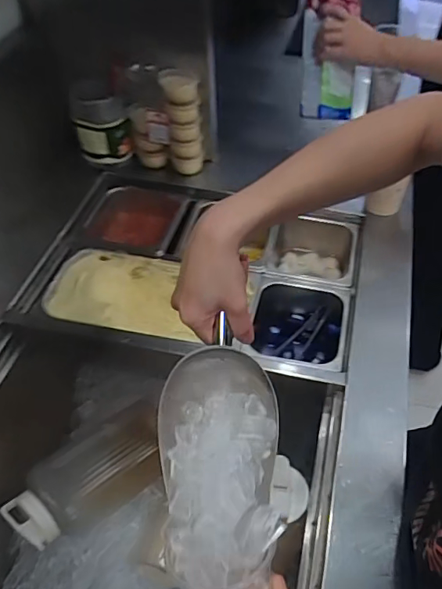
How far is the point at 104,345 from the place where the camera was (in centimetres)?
71.6

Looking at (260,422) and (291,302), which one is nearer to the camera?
(260,422)

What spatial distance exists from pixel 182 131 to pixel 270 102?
0.37 m

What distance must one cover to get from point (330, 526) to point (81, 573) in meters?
0.50

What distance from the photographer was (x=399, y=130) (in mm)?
394

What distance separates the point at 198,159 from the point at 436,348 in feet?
3.26

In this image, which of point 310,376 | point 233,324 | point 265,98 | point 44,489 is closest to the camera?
point 233,324

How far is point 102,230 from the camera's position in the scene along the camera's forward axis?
0.92m

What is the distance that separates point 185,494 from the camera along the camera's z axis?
0.39 meters

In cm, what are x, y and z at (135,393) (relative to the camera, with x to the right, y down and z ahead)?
(-16.3, 19.6, 94.5)

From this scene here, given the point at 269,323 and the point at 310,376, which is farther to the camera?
the point at 269,323

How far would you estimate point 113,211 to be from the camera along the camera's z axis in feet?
3.10

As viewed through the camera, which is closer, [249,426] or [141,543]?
[249,426]

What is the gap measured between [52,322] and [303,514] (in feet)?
1.48

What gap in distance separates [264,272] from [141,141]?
13.73 inches

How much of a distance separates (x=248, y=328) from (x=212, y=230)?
3.52 inches

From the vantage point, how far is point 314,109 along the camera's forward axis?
3.244 feet

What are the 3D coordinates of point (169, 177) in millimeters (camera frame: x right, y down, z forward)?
(-90, -212, 963)

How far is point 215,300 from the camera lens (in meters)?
0.40

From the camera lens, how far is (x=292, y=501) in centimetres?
57.3

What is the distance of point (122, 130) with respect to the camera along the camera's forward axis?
0.94 metres

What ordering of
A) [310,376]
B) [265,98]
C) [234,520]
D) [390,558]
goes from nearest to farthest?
[234,520] < [390,558] < [310,376] < [265,98]

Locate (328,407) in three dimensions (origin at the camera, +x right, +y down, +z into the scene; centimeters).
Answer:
(15.4, 16.1, 65.0)
